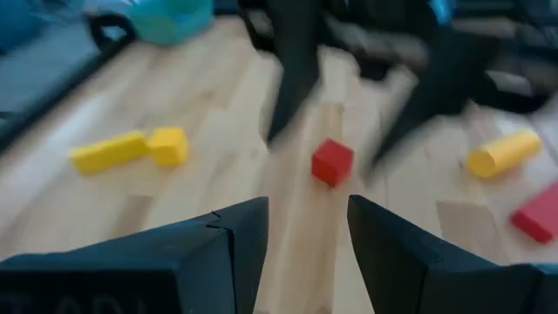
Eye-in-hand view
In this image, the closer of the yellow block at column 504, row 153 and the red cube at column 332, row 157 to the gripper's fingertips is the red cube.
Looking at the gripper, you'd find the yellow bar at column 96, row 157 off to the left in this shot.
